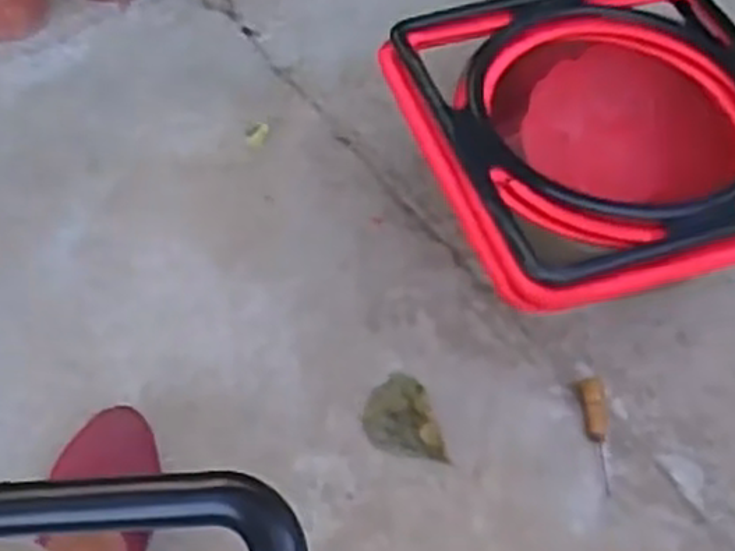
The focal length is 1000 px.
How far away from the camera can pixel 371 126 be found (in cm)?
107.3

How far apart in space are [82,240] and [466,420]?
39.0 centimetres

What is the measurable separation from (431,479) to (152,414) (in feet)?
0.800

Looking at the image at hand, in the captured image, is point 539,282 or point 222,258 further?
point 222,258

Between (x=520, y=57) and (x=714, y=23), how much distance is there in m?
0.220

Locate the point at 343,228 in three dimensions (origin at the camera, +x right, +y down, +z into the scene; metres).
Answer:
(-0.023, -0.046, 0.976)

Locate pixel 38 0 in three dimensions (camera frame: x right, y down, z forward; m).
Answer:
(-0.370, -0.309, 1.113)

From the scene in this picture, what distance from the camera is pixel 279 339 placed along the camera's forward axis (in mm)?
909

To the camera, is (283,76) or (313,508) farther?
(283,76)

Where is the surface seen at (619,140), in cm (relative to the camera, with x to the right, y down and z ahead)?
(26.2, -14.1, 106.4)

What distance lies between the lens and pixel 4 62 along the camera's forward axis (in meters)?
1.087

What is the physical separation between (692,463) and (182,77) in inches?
25.82

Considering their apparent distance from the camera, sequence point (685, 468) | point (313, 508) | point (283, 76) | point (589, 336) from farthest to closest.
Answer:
point (283, 76), point (589, 336), point (685, 468), point (313, 508)

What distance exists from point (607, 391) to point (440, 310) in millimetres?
169

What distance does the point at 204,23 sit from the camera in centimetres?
116.1

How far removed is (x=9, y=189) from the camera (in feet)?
3.098

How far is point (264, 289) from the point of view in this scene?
94.0cm

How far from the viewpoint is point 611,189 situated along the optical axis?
1.089 meters

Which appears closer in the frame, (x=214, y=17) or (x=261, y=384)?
(x=261, y=384)

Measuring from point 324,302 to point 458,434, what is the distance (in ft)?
0.564

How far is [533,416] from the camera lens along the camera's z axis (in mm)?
886

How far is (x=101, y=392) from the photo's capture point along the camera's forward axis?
864 millimetres

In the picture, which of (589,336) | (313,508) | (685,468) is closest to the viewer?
(313,508)
